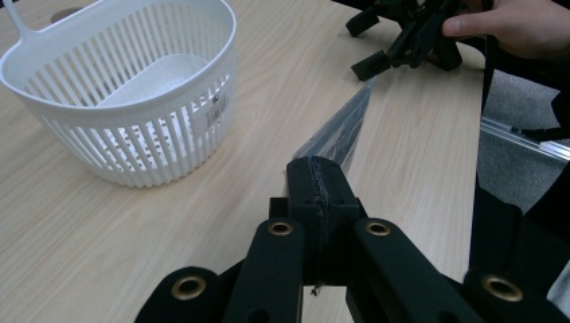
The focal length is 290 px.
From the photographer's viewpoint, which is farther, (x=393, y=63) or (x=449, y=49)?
(x=449, y=49)

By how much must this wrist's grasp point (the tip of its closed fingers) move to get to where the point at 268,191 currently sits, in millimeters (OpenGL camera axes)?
(-24, -19, -143)

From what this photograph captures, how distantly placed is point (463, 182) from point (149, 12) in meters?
0.333

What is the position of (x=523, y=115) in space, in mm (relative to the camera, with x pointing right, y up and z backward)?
(1092, 214, -1325)

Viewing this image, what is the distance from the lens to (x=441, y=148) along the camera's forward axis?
30.5cm

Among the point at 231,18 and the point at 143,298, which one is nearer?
the point at 143,298

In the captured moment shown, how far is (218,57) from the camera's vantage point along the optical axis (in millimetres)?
196

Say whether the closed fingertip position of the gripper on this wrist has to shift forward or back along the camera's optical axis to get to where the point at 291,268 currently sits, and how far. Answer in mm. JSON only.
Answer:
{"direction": "back", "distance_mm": 54}

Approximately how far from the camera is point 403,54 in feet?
1.010

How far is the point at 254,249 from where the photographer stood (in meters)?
0.066

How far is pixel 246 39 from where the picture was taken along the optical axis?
38.4 cm

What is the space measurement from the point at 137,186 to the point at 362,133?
219 millimetres

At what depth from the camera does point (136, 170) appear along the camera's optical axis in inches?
8.59

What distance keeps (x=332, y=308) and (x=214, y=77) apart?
0.183 meters

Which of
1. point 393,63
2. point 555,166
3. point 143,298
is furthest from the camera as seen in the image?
point 555,166

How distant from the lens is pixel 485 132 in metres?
1.237

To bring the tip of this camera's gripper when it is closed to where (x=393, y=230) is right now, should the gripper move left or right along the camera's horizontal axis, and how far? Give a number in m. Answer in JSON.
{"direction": "right", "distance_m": 0.017}

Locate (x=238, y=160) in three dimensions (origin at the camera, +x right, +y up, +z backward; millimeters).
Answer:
(-43, 1, -272)

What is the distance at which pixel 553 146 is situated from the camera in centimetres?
118.5

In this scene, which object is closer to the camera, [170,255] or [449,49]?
[170,255]

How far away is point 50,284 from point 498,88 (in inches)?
69.67

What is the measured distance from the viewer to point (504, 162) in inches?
45.45

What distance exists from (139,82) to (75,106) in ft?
0.449

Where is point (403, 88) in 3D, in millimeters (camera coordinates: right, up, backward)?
(146, 90, -357)

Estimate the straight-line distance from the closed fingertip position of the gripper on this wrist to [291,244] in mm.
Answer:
48

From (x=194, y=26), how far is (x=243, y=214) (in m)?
0.183

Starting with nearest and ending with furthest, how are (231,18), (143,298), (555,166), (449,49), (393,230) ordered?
(393,230) < (143,298) < (231,18) < (449,49) < (555,166)
